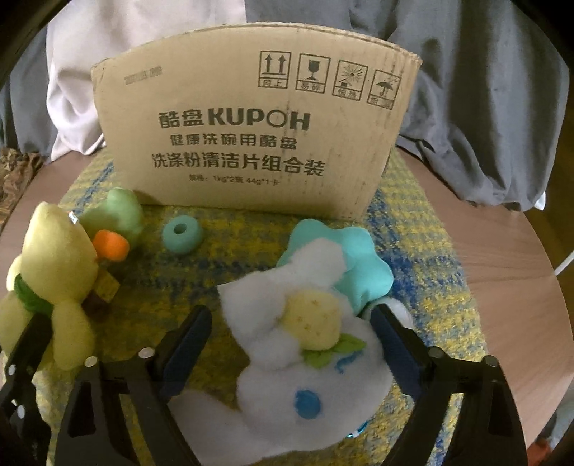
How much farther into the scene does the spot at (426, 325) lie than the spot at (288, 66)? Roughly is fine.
~48 millimeters
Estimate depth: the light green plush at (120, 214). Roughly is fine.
~127 millimeters
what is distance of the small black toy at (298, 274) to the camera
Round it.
I don't see a small black toy.
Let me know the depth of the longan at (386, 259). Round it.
I don't see the longan anywhere in the frame.
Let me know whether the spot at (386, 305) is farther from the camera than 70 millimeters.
yes
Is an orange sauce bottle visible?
no
